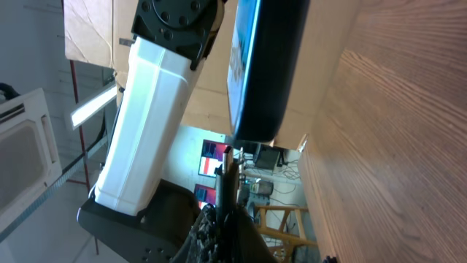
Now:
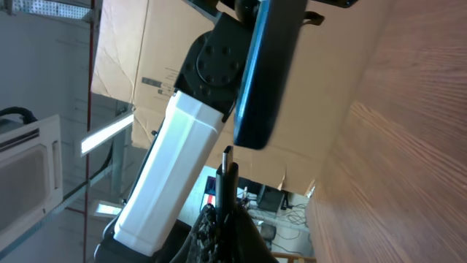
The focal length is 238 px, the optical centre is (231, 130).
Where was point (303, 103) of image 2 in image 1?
hidden
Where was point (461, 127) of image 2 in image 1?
[453, 65]
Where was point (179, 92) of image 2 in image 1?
[138, 38]
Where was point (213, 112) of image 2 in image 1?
[179, 59]
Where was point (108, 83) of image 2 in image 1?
[83, 47]
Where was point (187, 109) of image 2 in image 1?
[150, 58]
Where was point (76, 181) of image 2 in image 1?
[73, 154]
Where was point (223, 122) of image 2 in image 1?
[192, 70]
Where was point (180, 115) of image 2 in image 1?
[144, 66]
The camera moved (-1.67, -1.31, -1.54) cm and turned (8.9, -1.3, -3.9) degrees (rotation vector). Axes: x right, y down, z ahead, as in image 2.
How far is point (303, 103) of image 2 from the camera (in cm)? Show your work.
Same point in image 1: hidden, so can't triangulate
Depth: about 72.5 cm
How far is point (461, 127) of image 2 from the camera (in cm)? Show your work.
Same point in image 1: (453, 65)
Lens distortion: small
Corrected for the turn = (453, 65) rotated by (-8.9, 1.3, 3.9) degrees = (460, 118)
Shift in y = 118 - 127 = -9 px, too small to triangulate
Depth: about 33.3 cm
